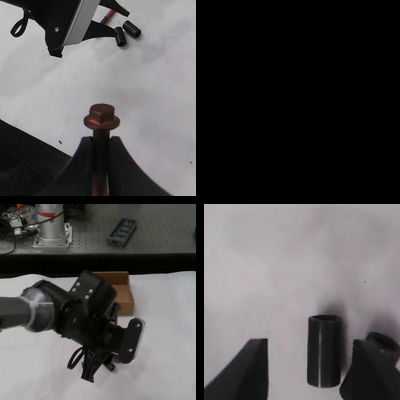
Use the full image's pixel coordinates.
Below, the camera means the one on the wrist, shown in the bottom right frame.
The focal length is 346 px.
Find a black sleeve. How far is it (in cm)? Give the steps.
Location: (326, 350)
Opposite edges: (325, 387), (326, 315)
Size in the image = √((326 − 325)² + (387 − 315)²) = 72 px
Physical size ≈ 3.5 cm
Depth = focal length × physical size / size in the image = 346 × 3.5 / 72 = 16.8 cm
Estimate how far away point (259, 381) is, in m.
0.101
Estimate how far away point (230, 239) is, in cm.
21.0
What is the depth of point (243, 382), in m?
0.086
